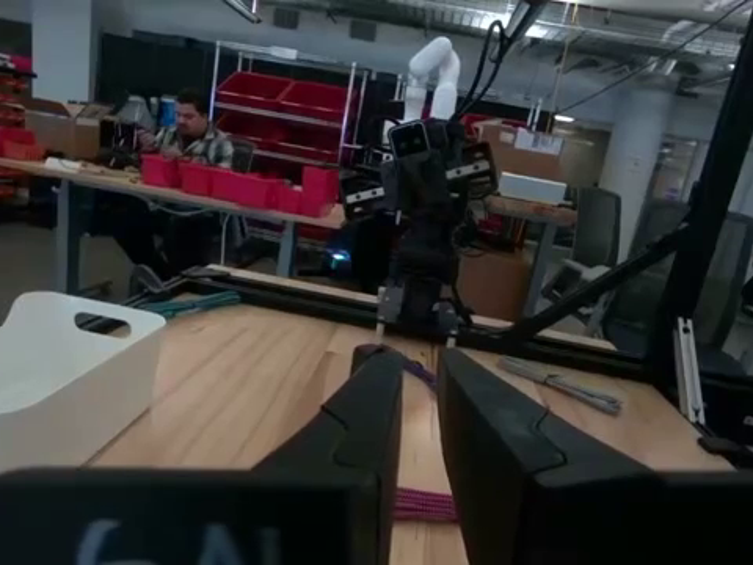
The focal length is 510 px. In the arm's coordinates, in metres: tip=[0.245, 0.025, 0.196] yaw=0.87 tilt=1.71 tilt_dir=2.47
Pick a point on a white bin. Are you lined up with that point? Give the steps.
White bin: pixel (50, 399)
Going straight down, the gripper lands: below the picture
Error right in the picture ~ -0.194 m
Error up in the picture ~ 0.188 m
Picture right, in the arm's axes = (cos(yaw), sin(yaw)) = (cos(0.87), sin(0.87)) = (0.645, 0.764)
Picture up, in the arm's axes = (-sin(yaw), cos(yaw)) = (-0.764, 0.645)
Move = error right * picture right + error up * picture up = -0.194 * (0.645, 0.764) + 0.188 * (-0.764, 0.645) = (-0.269, -0.027) m
Goal = tip + move = (0.245, 0.025) + (-0.269, -0.027) = (-0.024, -0.002) m
Distance to move = sqrt((-0.269)**2 + (-0.027)**2) = 0.270 m
Lined up (within 0.02 m)? 0.270 >= 0.02, so no
